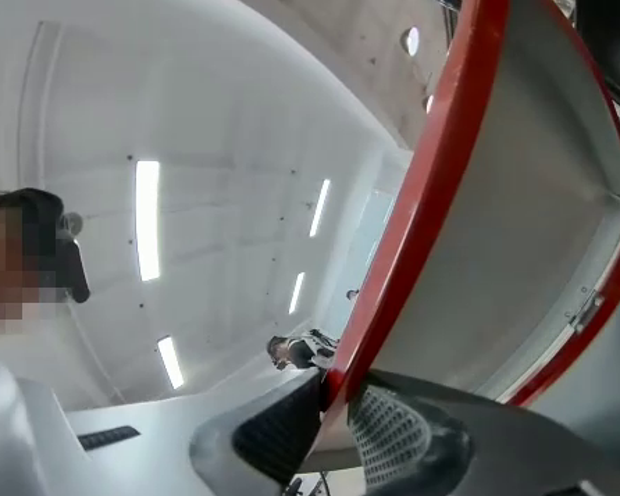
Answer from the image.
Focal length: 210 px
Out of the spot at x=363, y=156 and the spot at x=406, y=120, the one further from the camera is the spot at x=406, y=120.
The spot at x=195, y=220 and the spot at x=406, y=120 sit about 6.37 m from each other.
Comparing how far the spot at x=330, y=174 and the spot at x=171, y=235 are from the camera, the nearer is the spot at x=171, y=235.
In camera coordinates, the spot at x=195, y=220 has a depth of 3.19 m.
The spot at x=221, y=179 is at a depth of 3.28 m.
